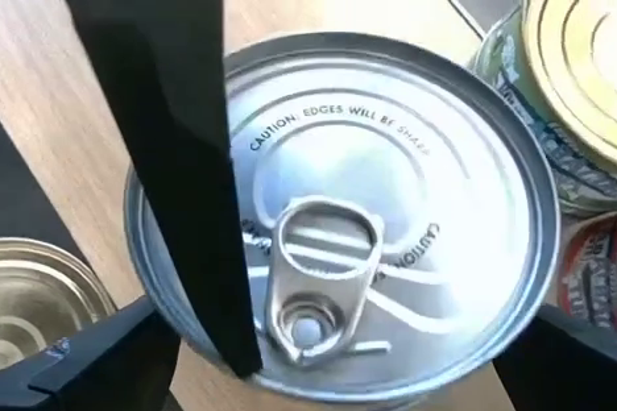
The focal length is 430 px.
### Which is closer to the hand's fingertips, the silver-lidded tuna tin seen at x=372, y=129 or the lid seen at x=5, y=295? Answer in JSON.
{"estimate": "silver-lidded tuna tin"}

